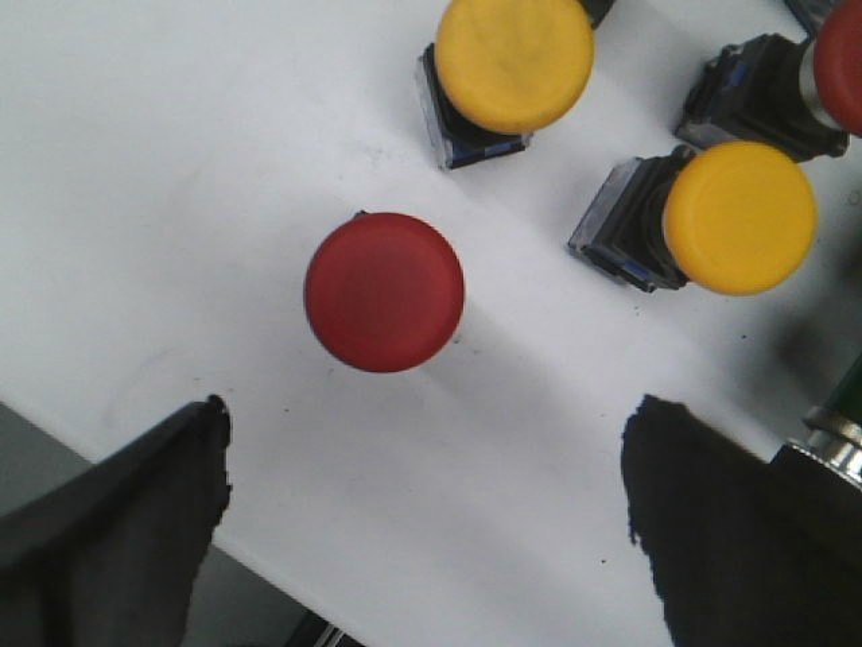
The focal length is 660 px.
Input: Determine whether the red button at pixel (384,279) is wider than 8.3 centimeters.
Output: no
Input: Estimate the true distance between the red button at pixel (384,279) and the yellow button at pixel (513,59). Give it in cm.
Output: about 6 centimeters
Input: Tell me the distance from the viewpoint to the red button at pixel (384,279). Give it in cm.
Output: about 15 centimeters
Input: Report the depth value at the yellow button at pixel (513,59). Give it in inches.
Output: about 6 inches
